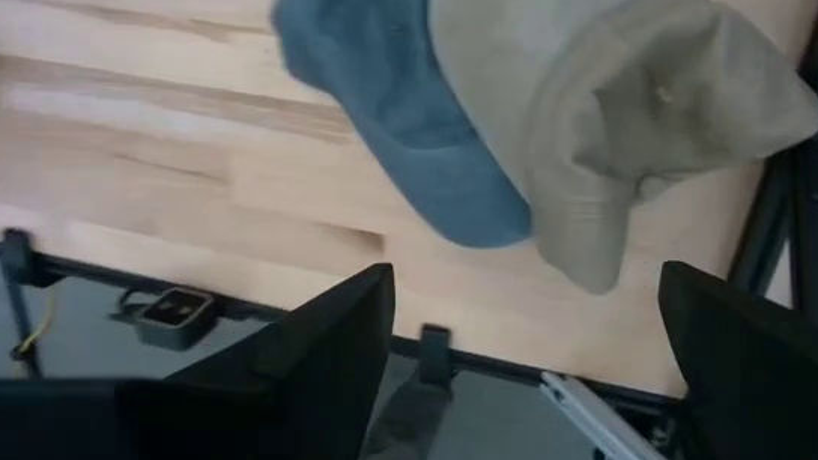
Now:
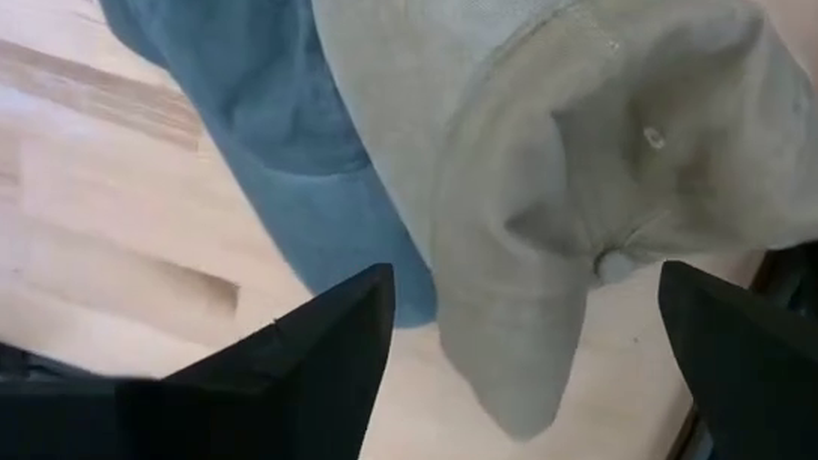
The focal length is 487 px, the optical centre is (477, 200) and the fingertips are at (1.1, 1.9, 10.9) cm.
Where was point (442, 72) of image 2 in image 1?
[522, 74]
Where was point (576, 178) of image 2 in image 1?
[614, 129]
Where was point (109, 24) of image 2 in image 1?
[287, 67]
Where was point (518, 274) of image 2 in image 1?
[581, 188]
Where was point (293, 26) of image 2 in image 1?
[413, 51]
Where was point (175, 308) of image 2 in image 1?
[339, 257]
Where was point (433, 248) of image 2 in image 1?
[527, 182]
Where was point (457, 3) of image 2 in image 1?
[527, 29]
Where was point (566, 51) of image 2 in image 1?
[597, 53]
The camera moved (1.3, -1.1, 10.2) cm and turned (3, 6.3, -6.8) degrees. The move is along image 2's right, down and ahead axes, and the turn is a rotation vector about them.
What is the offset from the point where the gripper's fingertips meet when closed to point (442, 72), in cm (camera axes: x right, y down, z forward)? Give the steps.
Match in image 1: (522, 74)
Lens distortion: small
With the camera's turn undone = (522, 74) rotated by (-3, -6.3, 6.8) degrees = (481, 104)
Shift in x = 481 - 442 = 39 px
Pixels from centre = 481 - 477 = 4 px
Depth = (focal length × move right - pixels from centre × move ahead) / shift = (487 × 1.3 - 4 × 10.2) / 39 = (633.1 - 40.8) / 39 = 592.3 / 39 = 15.2 cm
Right of the camera = (x - centre x) × depth / focal length = (442 - 477) × 15.2 / 487 = -1.1 cm
Down from the camera = (y - centre y) × depth / focal length = (72 - 200) × 15.2 / 487 = -4.0 cm
Offset = (right, down, depth) - fingertips = (-1.1, -4.0, 15.2) - (1.1, 1.9, 10.9) = (-2.2, -5.9, 4.3) cm
Is that point where the fingertips would close? no
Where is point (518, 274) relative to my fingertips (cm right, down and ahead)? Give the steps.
Match in image 1: (581, 188)
Lens distortion: small
With the camera's turn undone = (581, 188) rotated by (-3, -6.3, 6.8) degrees = (525, 223)
Shift in y = 223 - 274 = -51 px
Pixels from centre = 223 - 200 = 23 px
Depth = (focal length × move down - pixels from centre × move ahead) / shift = (487 × (-1.1) - 23 × 10.2) / (-51) = (-535.7 - 234.6) / (-51) = -770.3 / (-51) = 15.1 cm
Right of the camera = (x - centre x) × depth / focal length = (518 - 477) × 15.1 / 487 = 1.3 cm
Down from the camera = (y - centre y) × depth / focal length = (274 - 200) × 15.1 / 487 = 2.3 cm
Offset = (right, down, depth) - fingertips = (1.3, 2.3, 15.1) - (1.1, 1.9, 10.9) = (0.2, 0.4, 4.2) cm
Is that point where the fingertips would close? no
